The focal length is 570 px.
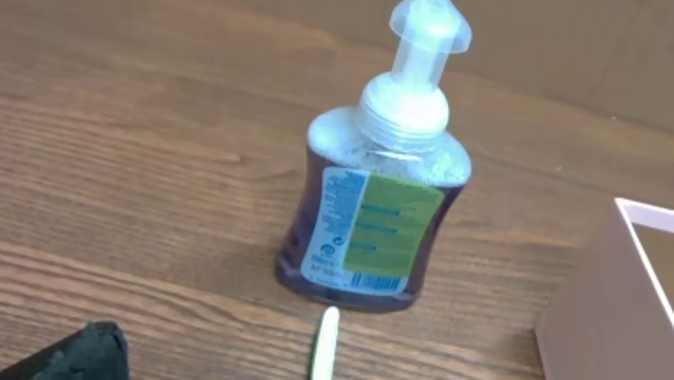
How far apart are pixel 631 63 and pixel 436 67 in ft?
1.399

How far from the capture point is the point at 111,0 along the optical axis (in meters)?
0.545

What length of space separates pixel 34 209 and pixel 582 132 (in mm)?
473

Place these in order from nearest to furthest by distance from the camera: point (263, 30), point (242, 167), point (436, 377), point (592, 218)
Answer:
point (436, 377)
point (242, 167)
point (592, 218)
point (263, 30)

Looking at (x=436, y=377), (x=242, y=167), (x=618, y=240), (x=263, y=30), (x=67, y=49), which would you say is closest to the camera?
(x=618, y=240)

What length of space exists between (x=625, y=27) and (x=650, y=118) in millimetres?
117

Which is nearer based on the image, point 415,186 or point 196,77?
point 415,186

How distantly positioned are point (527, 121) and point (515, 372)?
0.305 meters

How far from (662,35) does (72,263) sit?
21.90 inches

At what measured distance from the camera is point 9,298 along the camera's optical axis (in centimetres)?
28.3

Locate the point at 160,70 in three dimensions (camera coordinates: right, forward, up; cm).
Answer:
(-13.9, 46.7, 9.5)

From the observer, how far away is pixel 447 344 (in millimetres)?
311

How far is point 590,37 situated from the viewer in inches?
21.78

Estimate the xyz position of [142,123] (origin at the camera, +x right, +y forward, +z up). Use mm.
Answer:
(-132, 408, 47)

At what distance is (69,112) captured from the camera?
400mm

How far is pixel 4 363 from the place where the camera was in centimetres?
26.0

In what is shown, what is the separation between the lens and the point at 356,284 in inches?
11.95

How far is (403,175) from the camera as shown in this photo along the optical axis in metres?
0.257

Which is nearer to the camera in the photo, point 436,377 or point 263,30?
point 436,377

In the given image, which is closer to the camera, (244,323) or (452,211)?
(244,323)

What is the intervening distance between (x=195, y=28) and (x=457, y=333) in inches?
14.76

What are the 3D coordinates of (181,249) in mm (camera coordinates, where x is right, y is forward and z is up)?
(-84, 327, -32)

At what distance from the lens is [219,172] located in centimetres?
38.4
